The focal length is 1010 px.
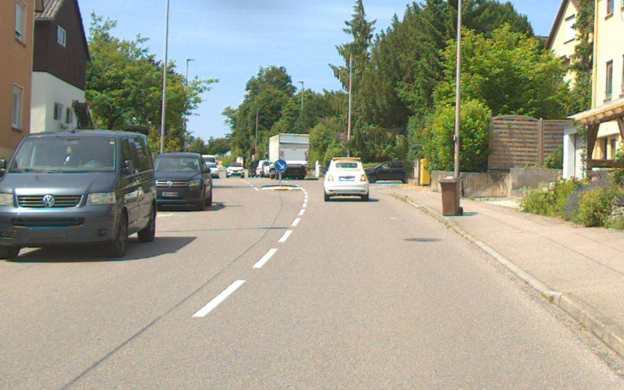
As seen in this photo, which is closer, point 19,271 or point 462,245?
point 19,271

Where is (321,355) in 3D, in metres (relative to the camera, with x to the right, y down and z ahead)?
(0.08, 1.20, 8.01)

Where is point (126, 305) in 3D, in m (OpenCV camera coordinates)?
(-1.92, 1.10, 10.91)

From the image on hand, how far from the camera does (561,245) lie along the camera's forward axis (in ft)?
52.4

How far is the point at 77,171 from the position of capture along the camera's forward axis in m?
15.9

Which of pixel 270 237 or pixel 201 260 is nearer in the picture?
pixel 201 260

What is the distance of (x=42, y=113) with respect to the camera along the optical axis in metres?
43.6

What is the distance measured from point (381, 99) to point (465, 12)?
664 cm

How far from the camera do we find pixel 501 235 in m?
18.9

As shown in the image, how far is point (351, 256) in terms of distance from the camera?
52.2ft

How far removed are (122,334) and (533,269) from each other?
6.36m

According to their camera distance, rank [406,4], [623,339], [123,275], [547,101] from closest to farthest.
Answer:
[623,339], [123,275], [547,101], [406,4]

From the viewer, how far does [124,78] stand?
5413cm

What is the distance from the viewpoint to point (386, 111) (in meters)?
54.0

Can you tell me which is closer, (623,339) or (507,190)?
(623,339)

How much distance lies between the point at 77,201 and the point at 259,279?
3809 millimetres

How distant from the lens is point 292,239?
19238mm

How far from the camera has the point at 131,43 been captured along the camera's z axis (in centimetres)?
5386

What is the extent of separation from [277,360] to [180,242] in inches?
454

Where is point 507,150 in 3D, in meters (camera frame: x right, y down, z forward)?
(7.16, -1.56, 36.46)

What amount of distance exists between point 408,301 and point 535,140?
87.5 feet

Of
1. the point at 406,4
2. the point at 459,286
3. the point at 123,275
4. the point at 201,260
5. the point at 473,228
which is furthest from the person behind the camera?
the point at 406,4

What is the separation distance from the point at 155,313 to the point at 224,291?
67.4 inches
